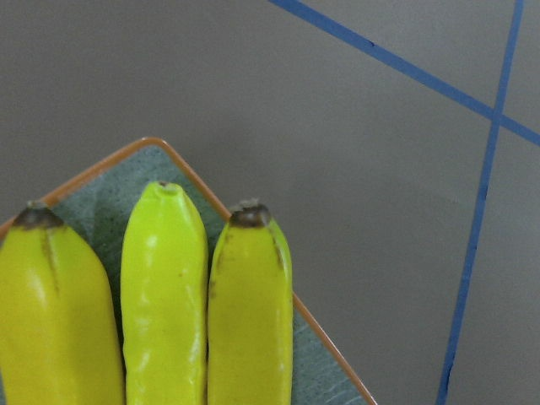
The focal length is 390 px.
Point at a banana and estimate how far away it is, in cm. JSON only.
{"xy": [250, 286], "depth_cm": 15.1}
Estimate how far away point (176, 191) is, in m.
0.15
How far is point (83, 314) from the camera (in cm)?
14.0
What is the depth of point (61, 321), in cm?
13.5
